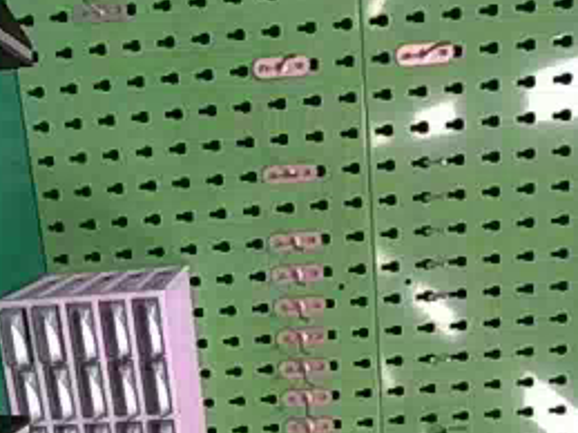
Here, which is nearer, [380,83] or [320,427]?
[380,83]

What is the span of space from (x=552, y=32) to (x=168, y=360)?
0.673m

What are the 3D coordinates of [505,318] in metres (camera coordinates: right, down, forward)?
(0.325, 0.154, 0.739)

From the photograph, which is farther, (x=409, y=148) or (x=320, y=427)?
(x=320, y=427)

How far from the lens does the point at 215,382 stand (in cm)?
74.3

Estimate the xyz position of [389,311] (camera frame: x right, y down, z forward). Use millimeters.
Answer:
(151, 144, 735)

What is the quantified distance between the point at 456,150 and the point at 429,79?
10.7 centimetres

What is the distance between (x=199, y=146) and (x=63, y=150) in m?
0.203

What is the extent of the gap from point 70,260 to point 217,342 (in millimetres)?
260

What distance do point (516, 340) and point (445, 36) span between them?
0.459m

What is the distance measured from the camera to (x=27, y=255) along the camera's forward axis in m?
0.667

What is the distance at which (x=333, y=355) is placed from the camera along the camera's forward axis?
741 millimetres

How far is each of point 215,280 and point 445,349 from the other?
367 mm

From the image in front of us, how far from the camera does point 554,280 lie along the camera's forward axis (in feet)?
2.404

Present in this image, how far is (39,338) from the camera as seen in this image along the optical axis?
56.5cm

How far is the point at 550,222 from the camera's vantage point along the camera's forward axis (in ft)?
2.371

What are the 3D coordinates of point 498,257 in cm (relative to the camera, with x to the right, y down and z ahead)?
(31.8, 6.4, 74.9)

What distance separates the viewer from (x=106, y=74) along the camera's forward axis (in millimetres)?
686

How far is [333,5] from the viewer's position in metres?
0.681

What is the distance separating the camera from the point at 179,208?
0.710 meters
